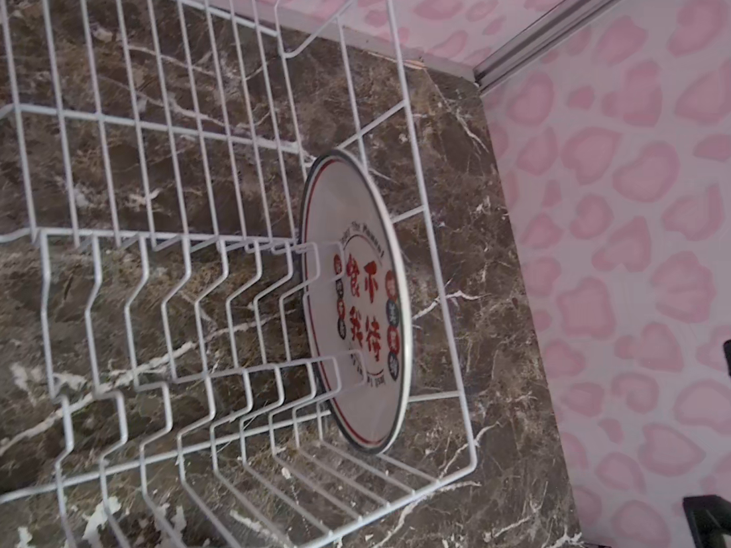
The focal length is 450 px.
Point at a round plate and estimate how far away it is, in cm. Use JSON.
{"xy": [357, 300], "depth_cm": 33.4}
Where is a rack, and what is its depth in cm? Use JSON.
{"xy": [216, 427], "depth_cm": 35.5}
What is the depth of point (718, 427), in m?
0.584
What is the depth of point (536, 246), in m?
0.726
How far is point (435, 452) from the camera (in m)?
0.500
